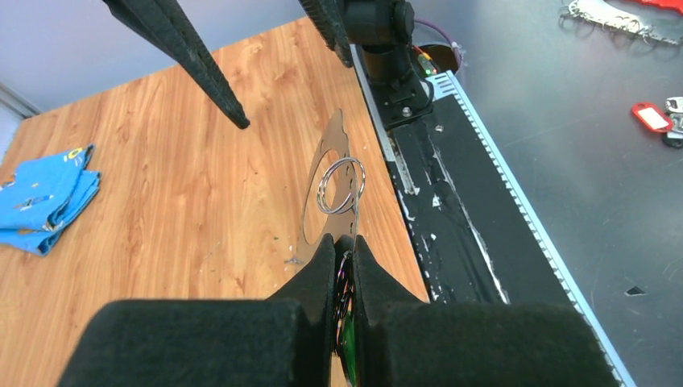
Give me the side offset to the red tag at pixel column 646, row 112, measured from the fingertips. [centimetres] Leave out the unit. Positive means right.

33.1

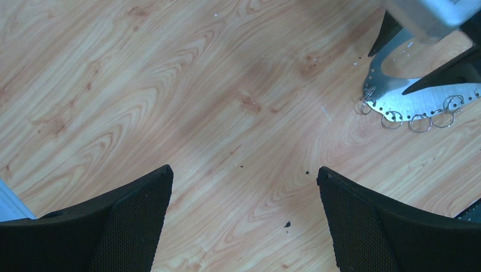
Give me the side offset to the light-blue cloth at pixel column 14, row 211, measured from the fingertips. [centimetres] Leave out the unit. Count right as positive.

-33.6

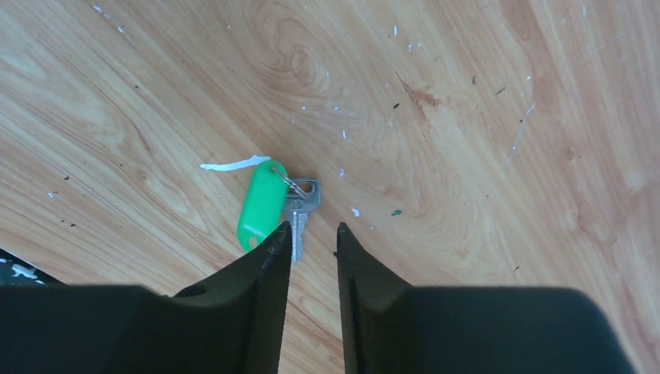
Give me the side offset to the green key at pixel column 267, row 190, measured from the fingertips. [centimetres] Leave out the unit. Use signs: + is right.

-2.3

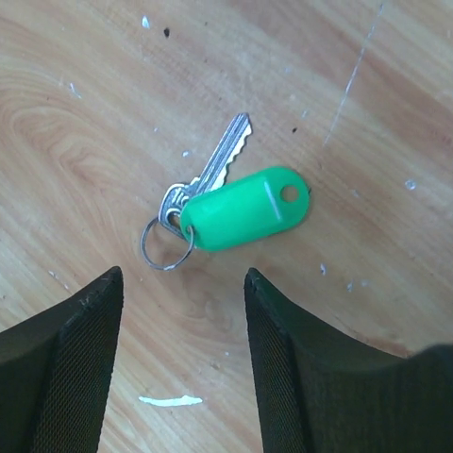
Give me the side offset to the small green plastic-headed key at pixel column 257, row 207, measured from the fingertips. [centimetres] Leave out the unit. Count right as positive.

2.6

